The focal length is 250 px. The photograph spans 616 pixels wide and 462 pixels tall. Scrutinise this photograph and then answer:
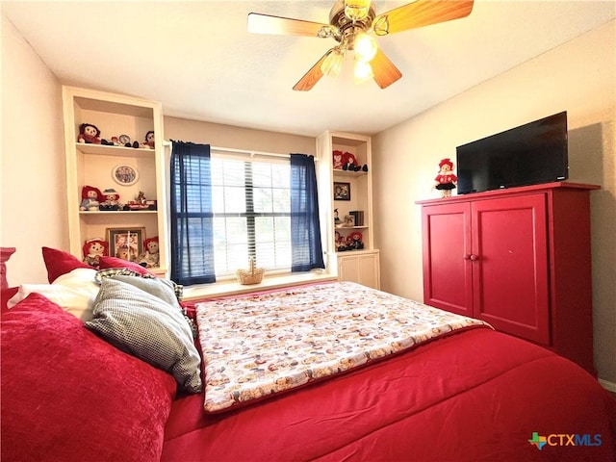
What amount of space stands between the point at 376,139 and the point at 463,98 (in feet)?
4.05

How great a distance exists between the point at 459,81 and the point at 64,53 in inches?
123

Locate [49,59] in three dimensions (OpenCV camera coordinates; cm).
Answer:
(-187, -124, 184)

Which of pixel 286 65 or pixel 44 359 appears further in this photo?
pixel 286 65

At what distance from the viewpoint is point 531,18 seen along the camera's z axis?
5.24 feet

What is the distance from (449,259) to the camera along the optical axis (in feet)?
7.32

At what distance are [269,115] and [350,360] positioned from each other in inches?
105

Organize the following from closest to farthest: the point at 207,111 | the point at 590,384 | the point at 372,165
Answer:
the point at 590,384
the point at 207,111
the point at 372,165

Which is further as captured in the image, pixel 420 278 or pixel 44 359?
pixel 420 278

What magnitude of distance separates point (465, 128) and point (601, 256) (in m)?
1.47

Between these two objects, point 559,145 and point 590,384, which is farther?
point 559,145

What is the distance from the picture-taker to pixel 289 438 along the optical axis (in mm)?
670

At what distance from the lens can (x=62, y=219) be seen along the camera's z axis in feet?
6.92

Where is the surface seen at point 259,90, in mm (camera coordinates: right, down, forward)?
(-447, -1289, 2340)

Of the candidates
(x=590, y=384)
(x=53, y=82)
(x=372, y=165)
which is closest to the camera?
(x=590, y=384)

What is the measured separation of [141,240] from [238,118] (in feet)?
5.58

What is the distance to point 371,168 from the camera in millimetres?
3604

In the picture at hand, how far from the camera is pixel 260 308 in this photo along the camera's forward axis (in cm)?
167

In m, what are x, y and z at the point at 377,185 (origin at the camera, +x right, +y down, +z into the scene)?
(1.00, -0.66, 3.64)

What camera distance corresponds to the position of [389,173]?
11.2 feet

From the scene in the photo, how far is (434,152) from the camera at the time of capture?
9.17ft

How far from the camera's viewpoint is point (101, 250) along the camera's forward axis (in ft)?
7.96

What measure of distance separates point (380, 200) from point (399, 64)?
1.84 meters
